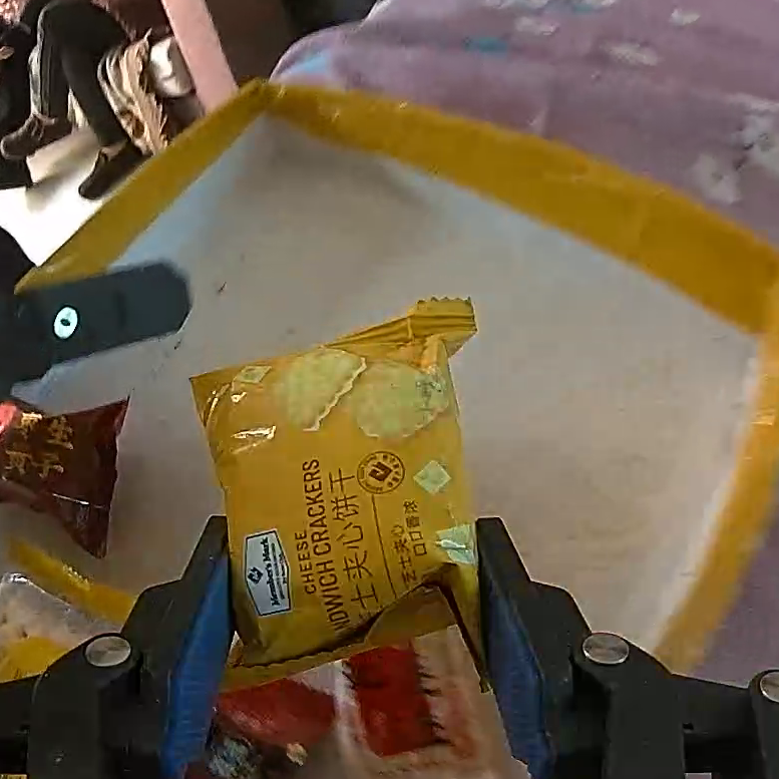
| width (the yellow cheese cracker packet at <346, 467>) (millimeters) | 40 |
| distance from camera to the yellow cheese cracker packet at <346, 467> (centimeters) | 9.8 |
